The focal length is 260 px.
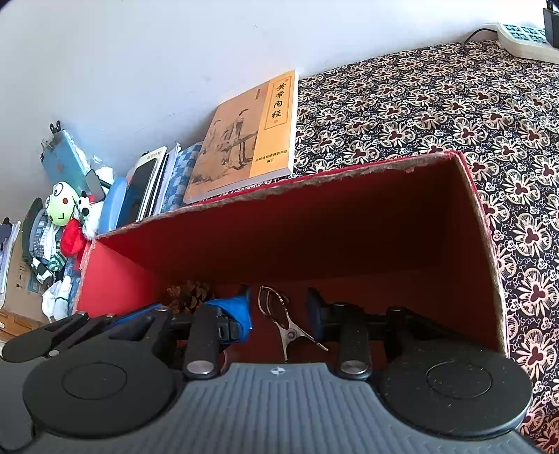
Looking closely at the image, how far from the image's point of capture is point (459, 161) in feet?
0.258

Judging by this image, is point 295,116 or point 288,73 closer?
point 295,116

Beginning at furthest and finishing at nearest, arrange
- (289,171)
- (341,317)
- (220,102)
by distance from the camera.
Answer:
(220,102)
(289,171)
(341,317)

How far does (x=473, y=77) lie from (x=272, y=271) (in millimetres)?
369

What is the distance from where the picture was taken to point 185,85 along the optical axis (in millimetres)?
443

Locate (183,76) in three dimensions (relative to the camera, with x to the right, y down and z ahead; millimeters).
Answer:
(-187, -297, 424)

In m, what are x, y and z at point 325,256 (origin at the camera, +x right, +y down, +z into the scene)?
(0.032, 0.020, 0.175)

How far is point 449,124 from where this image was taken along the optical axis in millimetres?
225

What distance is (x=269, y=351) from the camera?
0.671ft

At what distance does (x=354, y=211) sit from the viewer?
4.93 inches

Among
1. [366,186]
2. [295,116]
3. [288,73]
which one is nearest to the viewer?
[366,186]

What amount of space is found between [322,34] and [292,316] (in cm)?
42.2

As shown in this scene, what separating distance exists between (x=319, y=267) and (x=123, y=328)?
150mm

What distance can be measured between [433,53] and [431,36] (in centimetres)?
4.7

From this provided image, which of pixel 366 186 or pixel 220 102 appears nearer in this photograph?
pixel 366 186

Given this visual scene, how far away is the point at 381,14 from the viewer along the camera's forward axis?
289mm

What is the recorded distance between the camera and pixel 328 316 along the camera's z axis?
89 millimetres

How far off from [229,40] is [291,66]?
0.398 feet

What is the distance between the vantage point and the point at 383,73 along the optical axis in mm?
322

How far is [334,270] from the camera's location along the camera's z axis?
19.6cm

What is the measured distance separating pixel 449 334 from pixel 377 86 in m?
0.355

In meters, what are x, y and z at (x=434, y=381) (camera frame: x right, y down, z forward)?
(0.036, 0.036, 0.045)

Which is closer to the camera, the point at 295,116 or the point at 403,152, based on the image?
the point at 403,152
